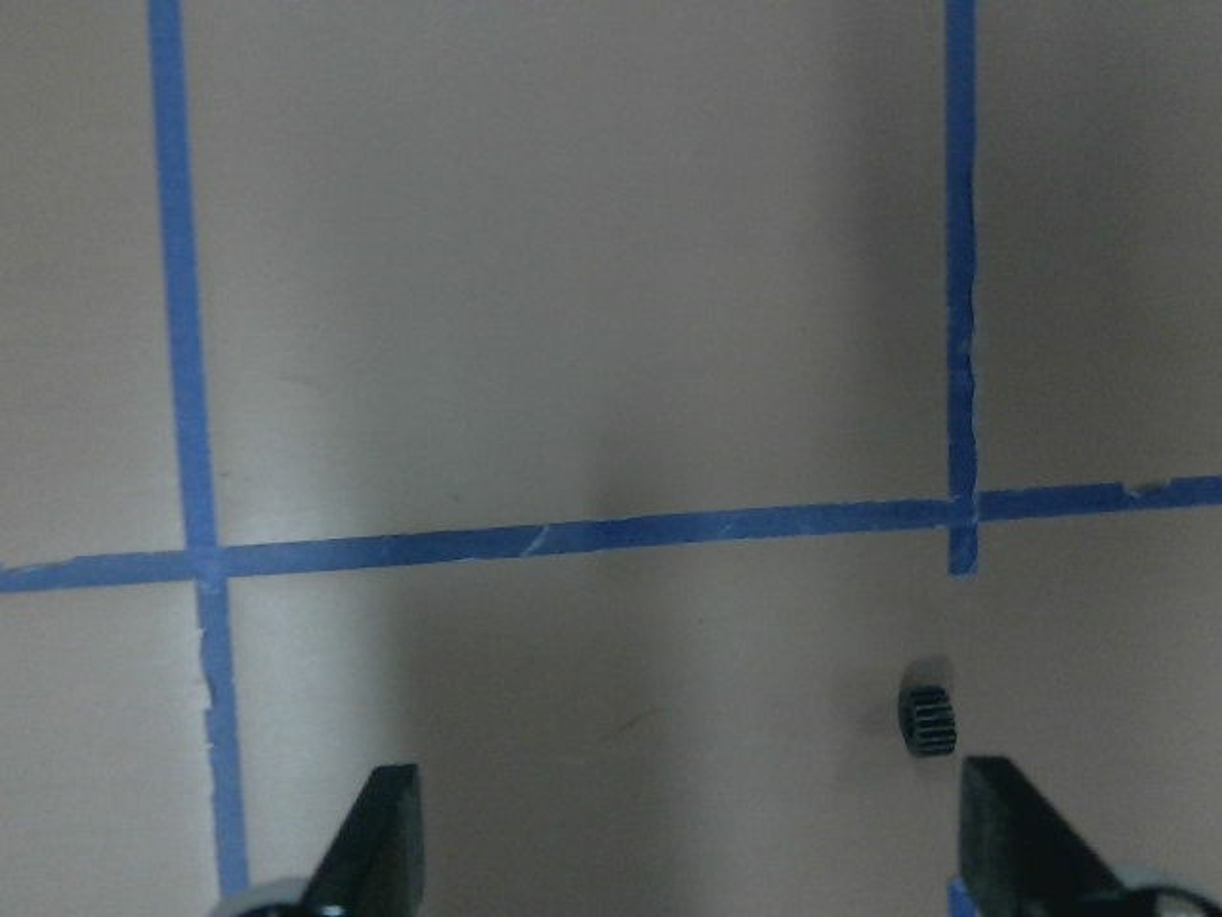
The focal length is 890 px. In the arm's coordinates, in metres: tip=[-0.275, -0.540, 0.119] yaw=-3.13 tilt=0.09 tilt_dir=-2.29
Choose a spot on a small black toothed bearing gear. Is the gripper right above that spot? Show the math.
Small black toothed bearing gear: pixel (927, 715)
Going straight down, the gripper lands at: (634, 622)
Error right in the image ≈ 0.096 m
Error up in the image ≈ -0.033 m
Image right, in the arm's axes = (cos(yaw), sin(yaw)) = (cos(-3.13), sin(-3.13)) = (-1.000, -0.012)
Image up, in the arm's axes = (-sin(yaw), cos(yaw)) = (0.012, -1.000)
Move = error right × image right + error up × image up = 0.096 × (-1.000, -0.012) + (-0.033) × (0.012, -1.000) = (-0.096, 0.032) m
New position = tip + move = (-0.275, -0.540) + (-0.096, 0.032) = (-0.371, -0.508) m
Distance to move = √((-0.096)² + 0.032²) = 0.101 m
Lined up (within 0.02 m)? 0.101 ≥ 0.02, so no
